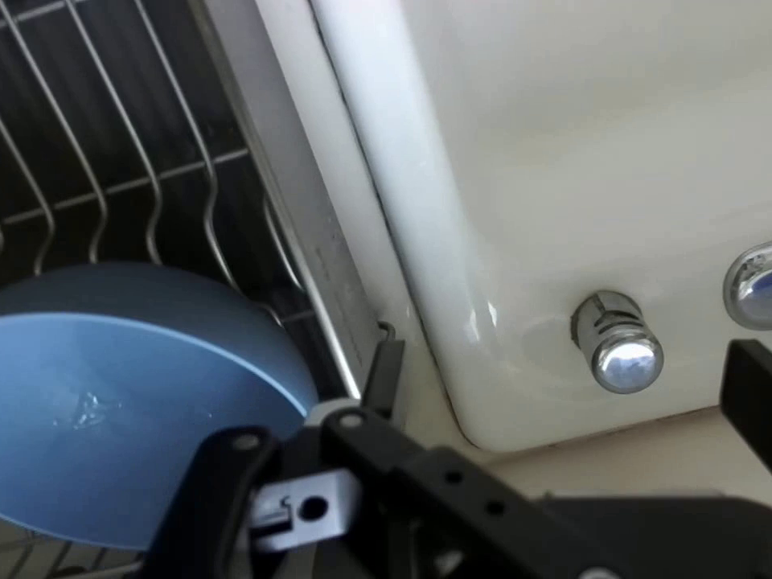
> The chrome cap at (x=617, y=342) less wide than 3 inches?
yes
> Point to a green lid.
I can't tell, because I don't see any green lid.
